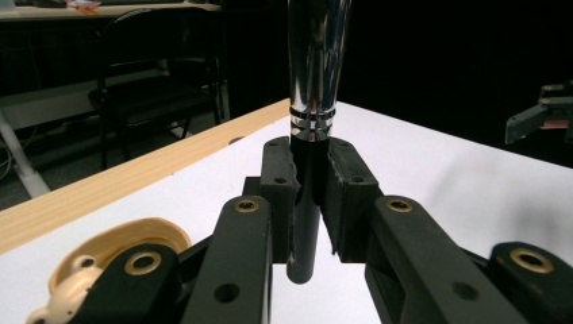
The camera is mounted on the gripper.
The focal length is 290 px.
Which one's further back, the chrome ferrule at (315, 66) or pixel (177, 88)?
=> pixel (177, 88)
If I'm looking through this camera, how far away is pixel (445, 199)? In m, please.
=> 0.363m
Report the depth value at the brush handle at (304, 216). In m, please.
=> 0.104m
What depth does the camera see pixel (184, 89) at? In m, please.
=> 1.271m
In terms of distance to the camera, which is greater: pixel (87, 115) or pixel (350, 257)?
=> pixel (87, 115)
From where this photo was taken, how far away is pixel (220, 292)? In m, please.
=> 0.050m
